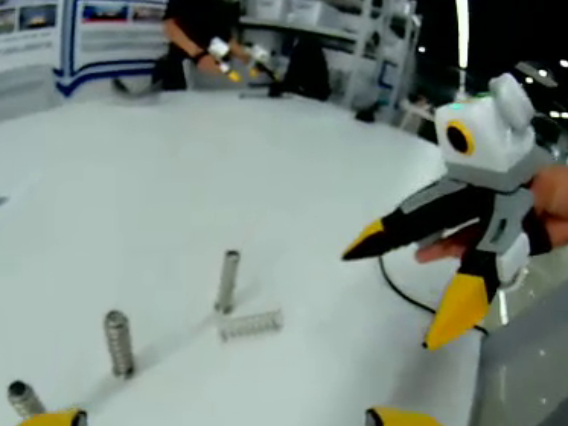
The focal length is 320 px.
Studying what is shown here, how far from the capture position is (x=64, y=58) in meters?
1.603

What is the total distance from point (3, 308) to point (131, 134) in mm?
518

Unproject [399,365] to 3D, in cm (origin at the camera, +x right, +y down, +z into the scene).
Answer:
(10.7, 12.6, 24.7)

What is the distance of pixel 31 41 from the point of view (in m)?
1.337

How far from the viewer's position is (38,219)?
30.6 cm

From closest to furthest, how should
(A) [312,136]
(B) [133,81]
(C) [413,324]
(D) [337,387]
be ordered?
(D) [337,387], (C) [413,324], (A) [312,136], (B) [133,81]

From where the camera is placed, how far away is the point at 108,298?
23.6 cm

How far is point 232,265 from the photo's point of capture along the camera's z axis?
235 millimetres

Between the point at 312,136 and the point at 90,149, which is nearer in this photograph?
the point at 90,149

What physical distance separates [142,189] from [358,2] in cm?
372.3

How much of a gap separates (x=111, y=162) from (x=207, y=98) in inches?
30.13

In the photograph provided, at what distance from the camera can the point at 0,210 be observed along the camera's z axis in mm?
302

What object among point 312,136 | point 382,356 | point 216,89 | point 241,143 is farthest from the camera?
point 216,89

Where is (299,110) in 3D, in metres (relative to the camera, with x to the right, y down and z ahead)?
(0.072, -0.411, 1.251)

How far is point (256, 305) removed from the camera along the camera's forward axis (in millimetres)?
274

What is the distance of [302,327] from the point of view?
0.860 ft

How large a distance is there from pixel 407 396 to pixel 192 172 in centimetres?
42.8

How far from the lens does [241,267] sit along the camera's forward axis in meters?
0.315

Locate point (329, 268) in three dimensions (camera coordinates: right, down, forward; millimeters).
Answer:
(51, 59, 348)

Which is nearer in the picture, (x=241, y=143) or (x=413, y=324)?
(x=413, y=324)

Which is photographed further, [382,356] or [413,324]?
[413,324]

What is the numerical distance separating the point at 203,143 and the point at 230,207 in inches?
10.72

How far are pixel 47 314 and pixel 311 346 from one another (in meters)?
0.221
